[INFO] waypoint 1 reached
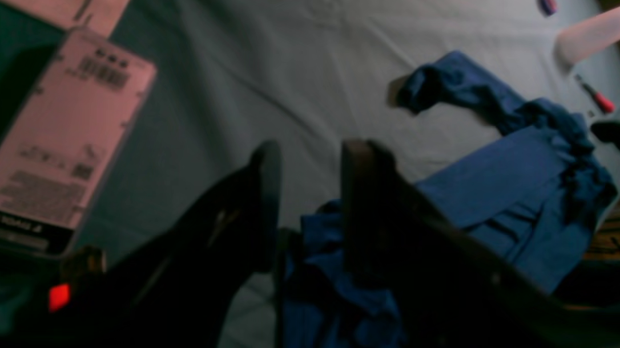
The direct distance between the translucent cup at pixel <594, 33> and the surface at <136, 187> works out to 0.857 meters.
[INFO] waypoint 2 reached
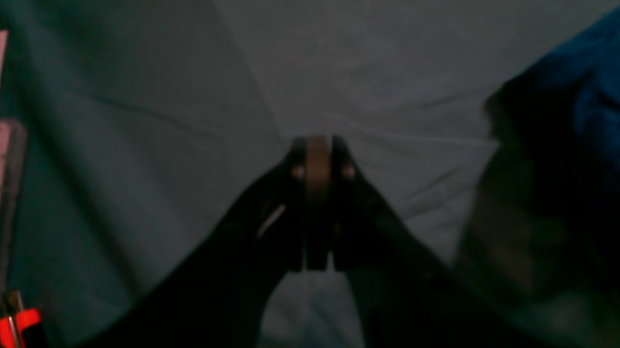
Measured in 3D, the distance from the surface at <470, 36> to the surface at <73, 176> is 0.298 meters.
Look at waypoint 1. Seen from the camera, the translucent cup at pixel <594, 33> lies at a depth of 0.616 meters.
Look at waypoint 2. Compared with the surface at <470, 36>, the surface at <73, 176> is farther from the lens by 0.034 meters.
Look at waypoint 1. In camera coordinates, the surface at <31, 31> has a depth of 0.192 meters.
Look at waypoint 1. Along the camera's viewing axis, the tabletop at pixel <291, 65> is 0.285 meters out.
